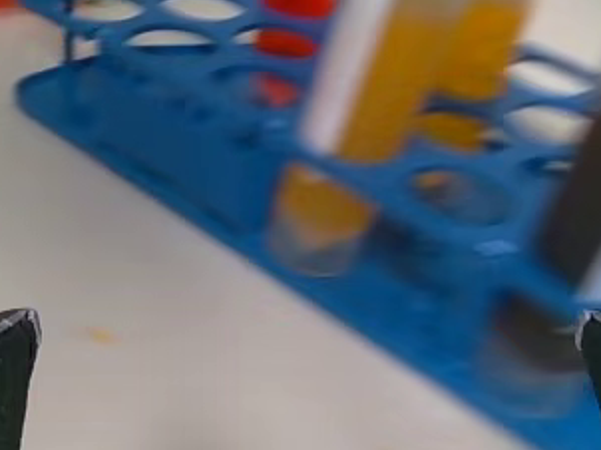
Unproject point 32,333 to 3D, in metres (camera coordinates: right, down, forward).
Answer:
(-0.033, 0.014, 0.095)

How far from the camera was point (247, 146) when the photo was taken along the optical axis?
229mm

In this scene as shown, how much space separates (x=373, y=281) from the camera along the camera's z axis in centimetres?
23.1

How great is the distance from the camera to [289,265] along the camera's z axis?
9.23 inches

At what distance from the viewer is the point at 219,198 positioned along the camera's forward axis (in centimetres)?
24.1

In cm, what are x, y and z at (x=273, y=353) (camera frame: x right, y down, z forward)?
(-0.8, 3.7, 22.2)

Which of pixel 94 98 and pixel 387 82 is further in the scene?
pixel 94 98

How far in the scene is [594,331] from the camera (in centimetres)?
10.1

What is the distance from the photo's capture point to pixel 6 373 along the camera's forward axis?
85 millimetres

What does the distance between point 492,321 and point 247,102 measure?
9.8cm

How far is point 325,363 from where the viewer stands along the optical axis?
0.222 meters

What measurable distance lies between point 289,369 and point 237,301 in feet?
0.097

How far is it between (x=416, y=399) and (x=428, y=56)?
0.298ft

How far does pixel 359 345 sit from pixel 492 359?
43 mm

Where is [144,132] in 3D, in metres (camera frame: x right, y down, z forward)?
(-0.050, -0.029, 0.253)

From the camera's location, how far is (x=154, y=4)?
0.277 m

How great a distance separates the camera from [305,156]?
208mm
